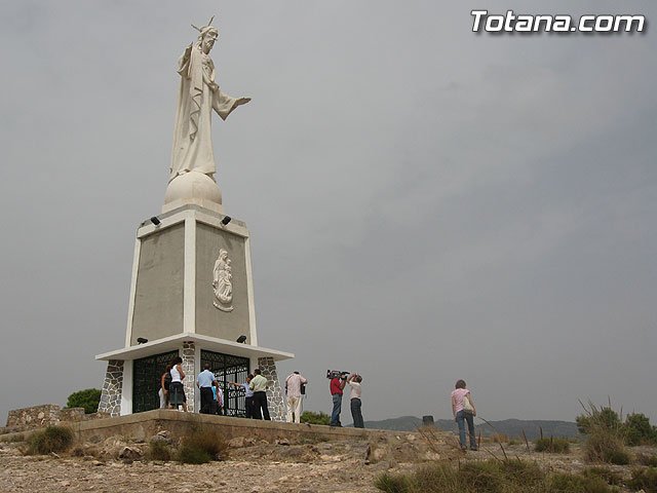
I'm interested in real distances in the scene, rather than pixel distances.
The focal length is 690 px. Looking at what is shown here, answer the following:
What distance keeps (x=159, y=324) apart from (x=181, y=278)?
4.49 ft

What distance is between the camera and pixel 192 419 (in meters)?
12.4

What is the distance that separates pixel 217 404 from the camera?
54.3 ft

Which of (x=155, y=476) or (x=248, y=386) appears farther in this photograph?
(x=248, y=386)

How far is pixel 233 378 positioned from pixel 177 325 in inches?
98.8

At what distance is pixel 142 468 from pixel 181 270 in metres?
10.0

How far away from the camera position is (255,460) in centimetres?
1098

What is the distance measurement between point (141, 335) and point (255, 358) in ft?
10.8

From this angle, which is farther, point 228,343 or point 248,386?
point 228,343

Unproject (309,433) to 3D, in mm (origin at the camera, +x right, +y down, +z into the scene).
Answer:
(-386, 3805, 14109)

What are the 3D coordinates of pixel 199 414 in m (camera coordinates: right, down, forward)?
(-2.36, 3.07, 12.71)

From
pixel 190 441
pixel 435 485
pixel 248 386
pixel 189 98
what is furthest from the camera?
pixel 189 98

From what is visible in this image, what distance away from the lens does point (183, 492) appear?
8.12 metres

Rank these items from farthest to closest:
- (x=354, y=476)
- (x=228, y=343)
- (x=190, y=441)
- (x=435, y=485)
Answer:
(x=228, y=343) > (x=190, y=441) > (x=354, y=476) > (x=435, y=485)

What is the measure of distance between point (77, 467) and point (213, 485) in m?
2.56

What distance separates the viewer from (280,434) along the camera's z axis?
13.6 m

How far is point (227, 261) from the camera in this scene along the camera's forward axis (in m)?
20.4

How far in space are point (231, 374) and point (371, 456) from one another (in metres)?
10.5

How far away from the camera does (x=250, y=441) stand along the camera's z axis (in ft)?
41.2

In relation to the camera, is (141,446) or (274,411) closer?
(141,446)

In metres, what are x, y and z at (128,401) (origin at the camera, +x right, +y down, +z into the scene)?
(-5.51, 4.26, 19.17)

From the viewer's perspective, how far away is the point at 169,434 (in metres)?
11.8

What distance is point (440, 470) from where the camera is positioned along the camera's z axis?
25.8 ft
